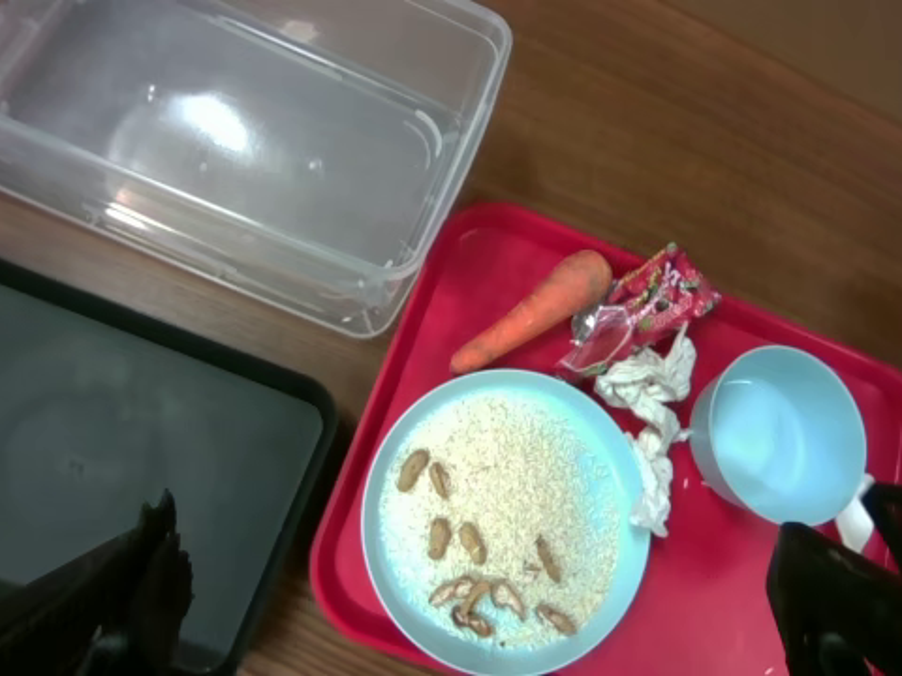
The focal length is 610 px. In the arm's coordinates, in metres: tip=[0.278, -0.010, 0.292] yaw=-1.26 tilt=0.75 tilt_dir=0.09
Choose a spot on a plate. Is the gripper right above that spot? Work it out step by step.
Plate: at (446, 645)
Going straight down, the gripper lands at: (379, 520)
Gap right in the image ≈ 0.043 m
Gap up in the image ≈ -0.071 m
Image right, in the arm's axes = (cos(yaw), sin(yaw)) = (cos(-1.26), sin(-1.26)) = (0.306, -0.952)
Image up, in the arm's axes = (-sin(yaw), cos(yaw)) = (0.952, 0.306)
Move = gap right * image right + gap up * image up = 0.043 * (0.306, -0.952) + (-0.071) * (0.952, 0.306) = (-0.054, -0.063) m
Target = tip + move = (0.278, -0.010) + (-0.054, -0.063) = (0.224, -0.073) m
Length of the move = sqrt((-0.054)^2 + (-0.063)^2) = 0.083 m
Lined up (within 0.02 m)? 0.083 >= 0.02, so no
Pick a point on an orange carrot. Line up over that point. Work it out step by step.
Orange carrot: at (575, 284)
Going straight down, the gripper lands at: (379, 520)
Gap right in the image ≈ 0.122 m
Gap up in the image ≈ 0.154 m
Image right, in the arm's axes = (cos(yaw), sin(yaw)) = (cos(-1.26), sin(-1.26)) = (0.306, -0.952)
Image up, in the arm's axes = (-sin(yaw), cos(yaw)) = (0.952, 0.306)
Move = gap right * image right + gap up * image up = 0.122 * (0.306, -0.952) + 0.154 * (0.952, 0.306) = (0.184, -0.069) m
Target = tip + move = (0.278, -0.010) + (0.184, -0.069) = (0.462, -0.079) m
Length of the move = sqrt(0.184^2 + (-0.069)^2) = 0.197 m
Already lined up (within 0.02 m)? 0.197 >= 0.02, so no
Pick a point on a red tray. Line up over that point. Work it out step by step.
Red tray: at (696, 628)
Going straight down, the gripper lands at: (379, 520)
Gap right in the image ≈ 0.214 m
Gap up in the image ≈ -0.068 m
Image right, in the arm's axes = (cos(yaw), sin(yaw)) = (cos(-1.26), sin(-1.26)) = (0.306, -0.952)
Image up, in the arm's axes = (-sin(yaw), cos(yaw)) = (0.952, 0.306)
Move = gap right * image right + gap up * image up = 0.214 * (0.306, -0.952) + (-0.068) * (0.952, 0.306) = (0.001, -0.225) m
Target = tip + move = (0.278, -0.010) + (0.001, -0.225) = (0.279, -0.235) m
Length of the move = sqrt(0.001^2 + (-0.225)^2) = 0.225 m
Already lined up (within 0.02 m)? 0.225 >= 0.02, so no
